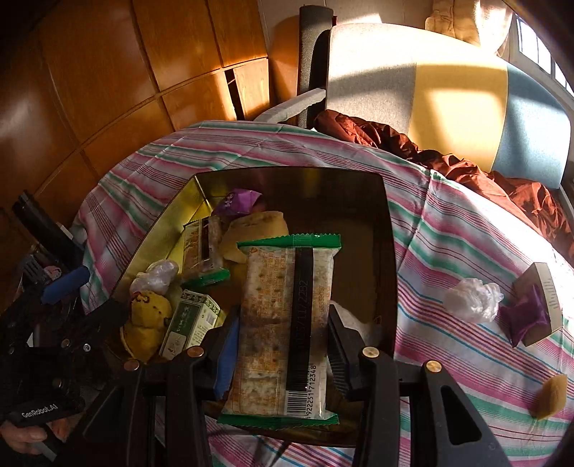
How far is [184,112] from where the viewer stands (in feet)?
2.565

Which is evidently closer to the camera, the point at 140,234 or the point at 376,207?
the point at 376,207

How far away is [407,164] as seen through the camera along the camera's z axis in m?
0.322

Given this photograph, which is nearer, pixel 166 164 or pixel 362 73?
pixel 166 164

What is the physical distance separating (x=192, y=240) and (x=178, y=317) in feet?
0.376

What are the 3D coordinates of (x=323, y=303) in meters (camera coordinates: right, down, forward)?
(0.020, 0.025, 0.104)

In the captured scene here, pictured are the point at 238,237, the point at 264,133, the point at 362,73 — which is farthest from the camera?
the point at 362,73

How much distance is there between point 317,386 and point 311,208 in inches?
9.32

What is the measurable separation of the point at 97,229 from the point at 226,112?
0.920 m

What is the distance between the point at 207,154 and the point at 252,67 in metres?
0.901

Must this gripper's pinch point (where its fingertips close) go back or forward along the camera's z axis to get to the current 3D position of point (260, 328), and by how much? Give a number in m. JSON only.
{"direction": "back", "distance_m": 0.028}

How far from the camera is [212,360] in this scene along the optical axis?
71 millimetres

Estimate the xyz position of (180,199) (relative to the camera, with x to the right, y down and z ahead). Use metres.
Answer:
(-0.149, -0.076, 0.293)

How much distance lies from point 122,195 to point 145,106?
0.493 metres

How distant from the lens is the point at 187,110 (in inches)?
31.11

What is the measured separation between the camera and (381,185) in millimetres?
233

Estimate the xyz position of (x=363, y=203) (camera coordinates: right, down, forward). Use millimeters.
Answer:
(108, -62, 274)

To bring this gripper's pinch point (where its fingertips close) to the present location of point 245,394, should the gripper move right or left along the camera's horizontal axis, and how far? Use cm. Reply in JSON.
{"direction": "left", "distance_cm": 1.9}

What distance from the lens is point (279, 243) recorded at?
119mm

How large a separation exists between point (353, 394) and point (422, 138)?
35.99 inches

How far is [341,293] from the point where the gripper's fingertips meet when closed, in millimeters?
104

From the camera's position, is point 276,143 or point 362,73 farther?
point 362,73

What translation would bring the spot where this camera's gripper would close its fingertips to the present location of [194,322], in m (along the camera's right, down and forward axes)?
(-0.079, 0.027, 0.049)

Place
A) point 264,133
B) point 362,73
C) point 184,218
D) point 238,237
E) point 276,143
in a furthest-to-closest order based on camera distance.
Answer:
1. point 362,73
2. point 264,133
3. point 276,143
4. point 184,218
5. point 238,237

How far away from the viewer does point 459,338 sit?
158 mm

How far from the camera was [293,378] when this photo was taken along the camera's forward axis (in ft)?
0.298

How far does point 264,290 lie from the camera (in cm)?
10.8
